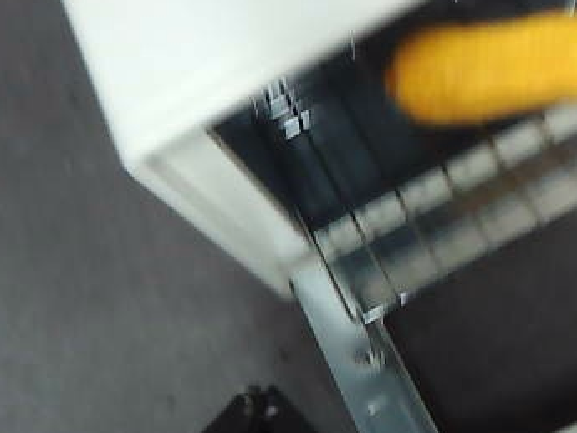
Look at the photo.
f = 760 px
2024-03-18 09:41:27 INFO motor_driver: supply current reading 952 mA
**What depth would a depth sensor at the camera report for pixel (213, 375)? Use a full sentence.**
The estimated depth of pixel (213, 375) from the camera is 440 millimeters.

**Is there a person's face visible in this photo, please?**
No, there isn't.

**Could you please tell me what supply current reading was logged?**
The logged supply current reading was 952 mA.

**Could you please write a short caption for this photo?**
Blurry close-up from a wrist camera

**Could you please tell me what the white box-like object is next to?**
The white box-like object is next to a grey metal strip.

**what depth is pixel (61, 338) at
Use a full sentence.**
The depth of pixel (61, 338) is 484 millimeters.

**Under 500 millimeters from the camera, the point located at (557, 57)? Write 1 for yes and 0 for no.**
1

